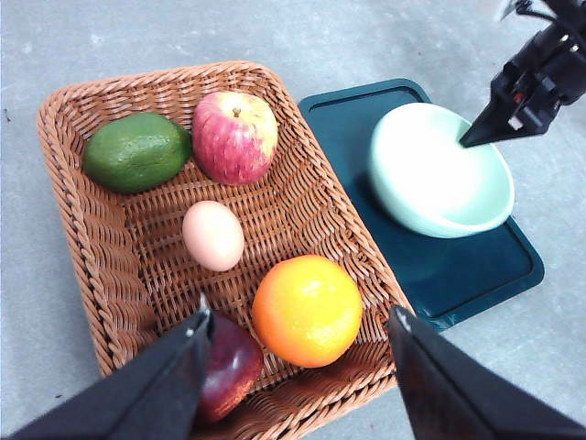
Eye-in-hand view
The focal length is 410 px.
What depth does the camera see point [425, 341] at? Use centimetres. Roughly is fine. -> Estimated at 10 centimetres.
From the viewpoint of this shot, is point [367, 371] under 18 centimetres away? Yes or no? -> no
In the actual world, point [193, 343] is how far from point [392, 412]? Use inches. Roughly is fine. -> Close to 11 inches.
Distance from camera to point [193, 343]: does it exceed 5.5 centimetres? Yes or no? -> yes
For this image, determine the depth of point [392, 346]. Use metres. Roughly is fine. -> I'd say 0.12 metres.
